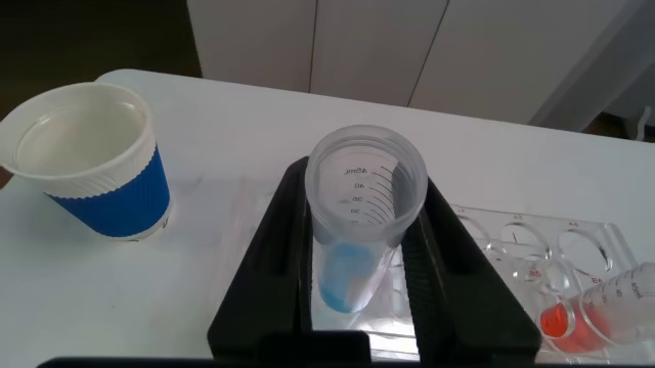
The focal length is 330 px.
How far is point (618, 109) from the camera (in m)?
1.442
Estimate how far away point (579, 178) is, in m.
0.322
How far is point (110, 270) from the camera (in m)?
0.231
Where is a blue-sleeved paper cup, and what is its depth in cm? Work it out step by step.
Position in the image: (78, 143)
Edge pixels: (64, 87), (97, 232)
Size in the image = sqrt((97 - 64)^2 + (232 - 87)^2) = 149 px
True size: about 9.6 cm
Distance = focal length * true size / size in the image = 330 * 9.6 / 149 = 21.3 cm
